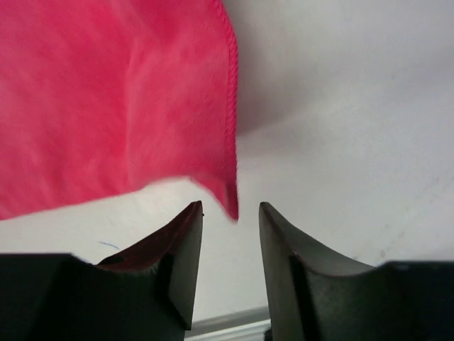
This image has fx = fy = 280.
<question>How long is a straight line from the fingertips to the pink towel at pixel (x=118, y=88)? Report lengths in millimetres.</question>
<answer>158 millimetres from the fingertips.</answer>
